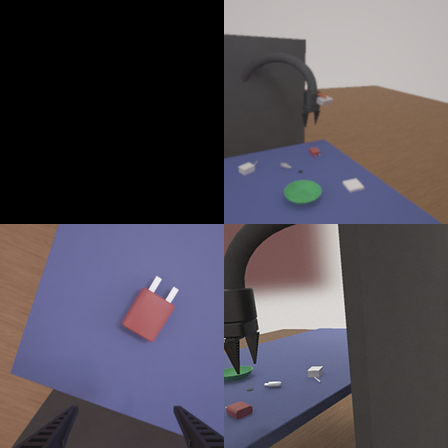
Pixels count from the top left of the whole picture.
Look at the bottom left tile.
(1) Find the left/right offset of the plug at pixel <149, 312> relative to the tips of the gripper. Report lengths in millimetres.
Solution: right: 25 mm
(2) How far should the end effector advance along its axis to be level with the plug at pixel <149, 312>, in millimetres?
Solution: 95 mm
